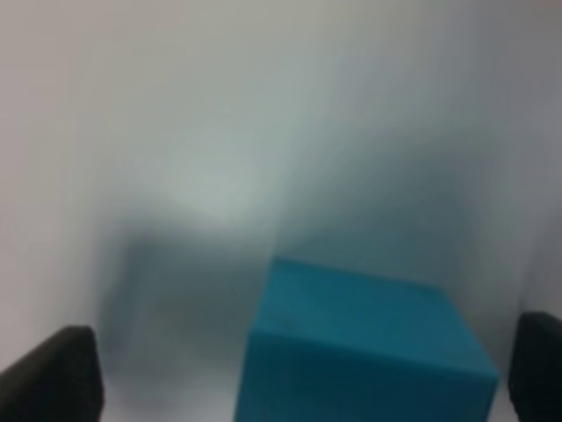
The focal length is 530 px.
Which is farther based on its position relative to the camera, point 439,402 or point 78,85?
point 78,85

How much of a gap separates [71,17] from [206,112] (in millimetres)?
34

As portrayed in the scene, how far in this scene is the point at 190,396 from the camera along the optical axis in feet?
0.407

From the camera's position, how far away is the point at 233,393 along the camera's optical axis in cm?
12.4

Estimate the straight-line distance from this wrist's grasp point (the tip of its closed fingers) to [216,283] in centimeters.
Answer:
2.4

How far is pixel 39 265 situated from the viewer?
12.2 cm

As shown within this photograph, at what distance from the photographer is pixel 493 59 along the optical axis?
107mm

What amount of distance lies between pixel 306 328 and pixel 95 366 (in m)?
0.055

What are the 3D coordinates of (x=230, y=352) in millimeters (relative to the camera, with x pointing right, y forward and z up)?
(-11, 123, -32)

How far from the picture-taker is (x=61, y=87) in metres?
0.114

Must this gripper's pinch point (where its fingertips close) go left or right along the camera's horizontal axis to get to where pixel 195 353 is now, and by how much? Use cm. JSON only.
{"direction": "left", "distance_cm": 2.4}

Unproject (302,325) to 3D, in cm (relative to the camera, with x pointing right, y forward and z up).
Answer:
(0.4, 8.8, -1.8)

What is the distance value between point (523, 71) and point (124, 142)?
3.31 inches

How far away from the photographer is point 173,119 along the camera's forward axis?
0.373 ft

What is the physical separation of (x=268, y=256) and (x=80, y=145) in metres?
0.048

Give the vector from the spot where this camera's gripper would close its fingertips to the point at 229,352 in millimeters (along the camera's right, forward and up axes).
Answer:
(-16, 3, -1)

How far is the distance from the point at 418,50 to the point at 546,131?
3.1 cm

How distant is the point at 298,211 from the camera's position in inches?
4.53

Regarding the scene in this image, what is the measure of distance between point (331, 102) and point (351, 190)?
0.062ft

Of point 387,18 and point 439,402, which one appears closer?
point 439,402

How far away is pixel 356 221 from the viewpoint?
115 mm

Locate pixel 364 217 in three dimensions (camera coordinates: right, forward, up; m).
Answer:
(0.019, 0.115, -0.001)

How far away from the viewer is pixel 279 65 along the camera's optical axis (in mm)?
110

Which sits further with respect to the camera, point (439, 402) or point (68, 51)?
point (68, 51)
